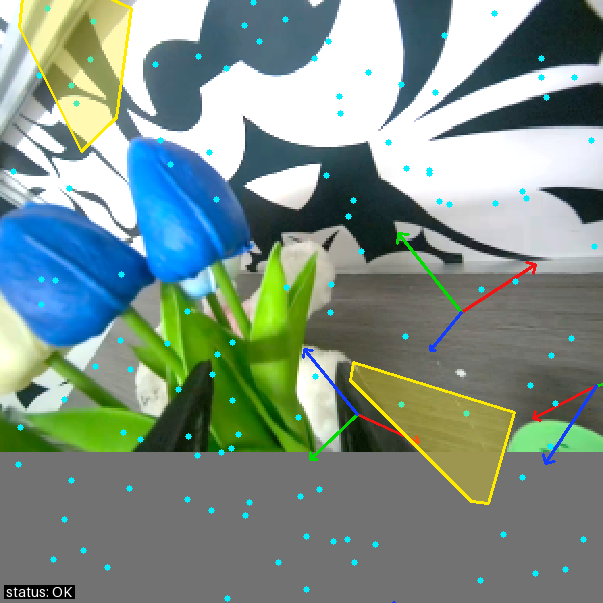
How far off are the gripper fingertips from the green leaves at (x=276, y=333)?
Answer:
roughly 0.5 inches
